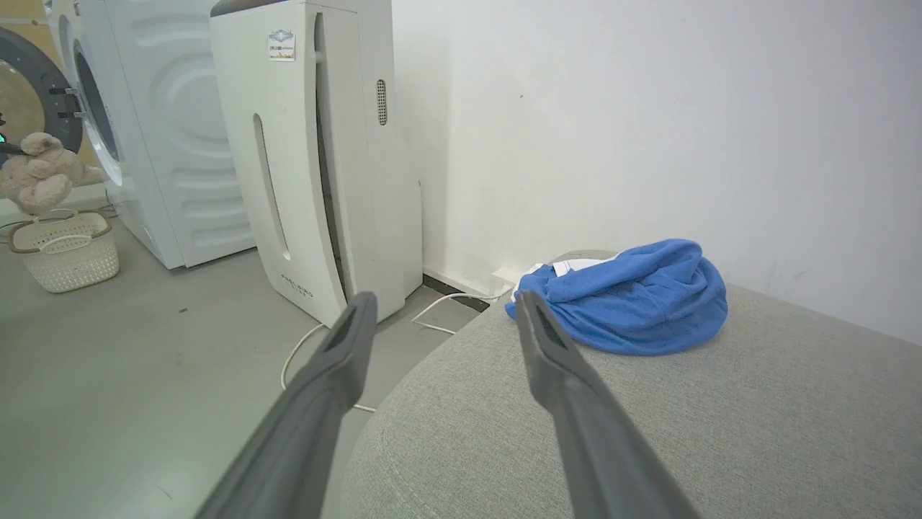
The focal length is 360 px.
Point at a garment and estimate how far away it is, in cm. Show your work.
Pixel: (638, 305)
Edge pixels: (615, 256), (635, 354)
Span in pixels = √((635 - 615)² + (354 - 256)²) = 100 px
Physical span ≈ 9.5 cm
Distance = focal length · physical span / span in pixels = 360 · 9.5 / 100 = 34.2 cm
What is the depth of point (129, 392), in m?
0.739
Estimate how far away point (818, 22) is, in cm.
44.0
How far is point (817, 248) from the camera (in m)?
0.523
